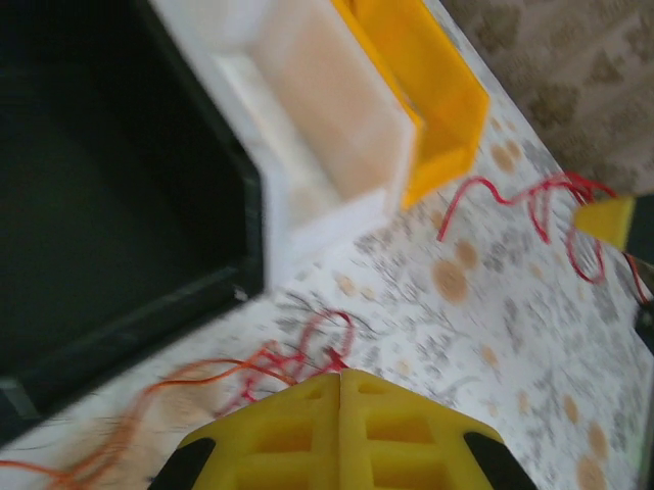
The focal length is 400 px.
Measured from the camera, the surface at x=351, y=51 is 25.4 cm away.
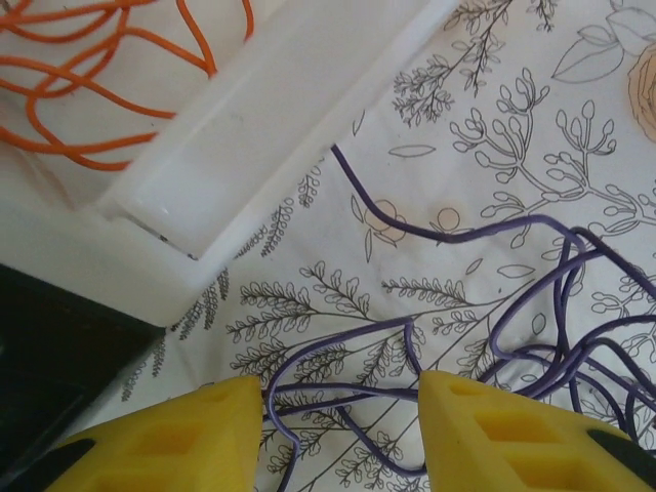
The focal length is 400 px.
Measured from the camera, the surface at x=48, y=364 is 6.8 cm away.
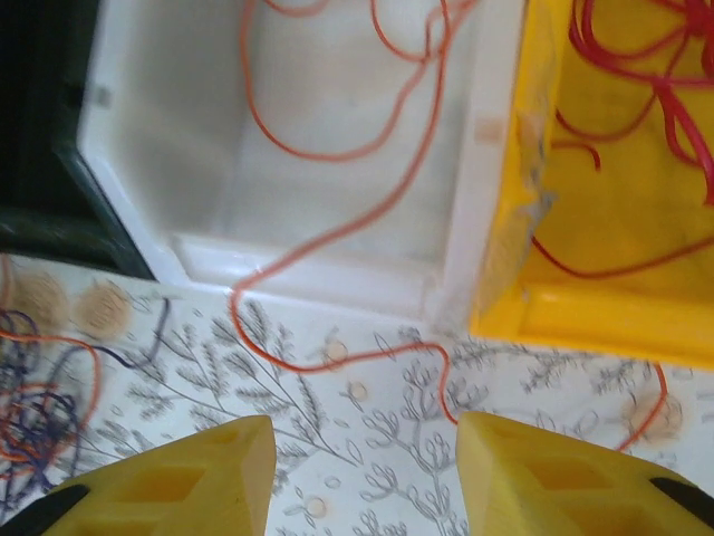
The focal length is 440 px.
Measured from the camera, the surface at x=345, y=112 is 19.3 cm away.
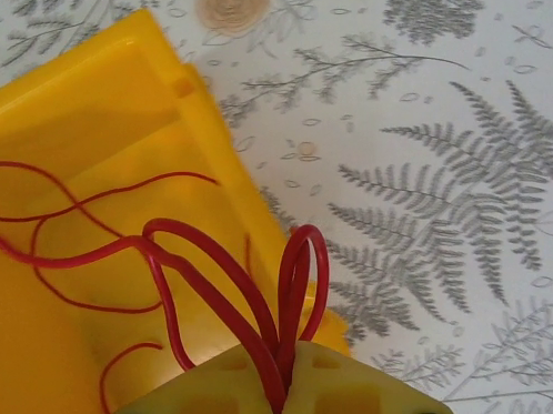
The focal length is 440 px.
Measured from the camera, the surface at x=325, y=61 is 22.6 cm away.
